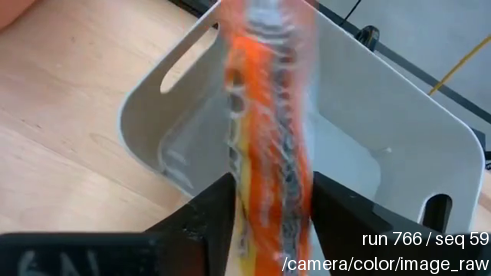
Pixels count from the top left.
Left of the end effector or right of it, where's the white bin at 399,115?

right

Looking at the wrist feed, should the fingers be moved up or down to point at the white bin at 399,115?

up

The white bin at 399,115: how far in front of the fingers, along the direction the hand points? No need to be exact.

74mm

